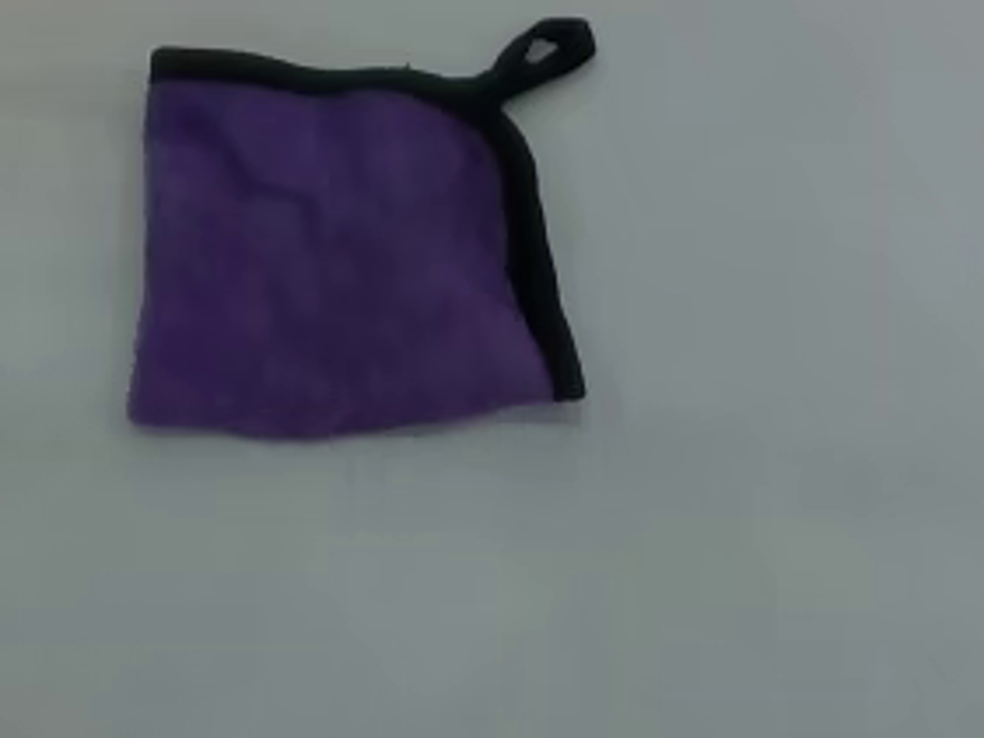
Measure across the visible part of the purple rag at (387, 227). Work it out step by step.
Actual size ≈ 10.6 cm
Edges: (150, 220), (545, 232)
Apparent size = √((545 − 150)² + (232 − 220)²) = 395 px
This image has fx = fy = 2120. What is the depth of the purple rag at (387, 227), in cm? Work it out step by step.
Depth = focal length × actual size ÷ apparent size = 2120 × 10.6 ÷ 395 = 56.9 cm
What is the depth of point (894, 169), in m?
0.595
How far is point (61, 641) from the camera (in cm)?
52.1
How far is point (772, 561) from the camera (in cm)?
53.5
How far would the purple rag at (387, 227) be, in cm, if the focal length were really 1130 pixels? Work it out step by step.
Depth = focal length × actual size ÷ apparent size = 1130 × 10.6 ÷ 395 = 30.3 cm
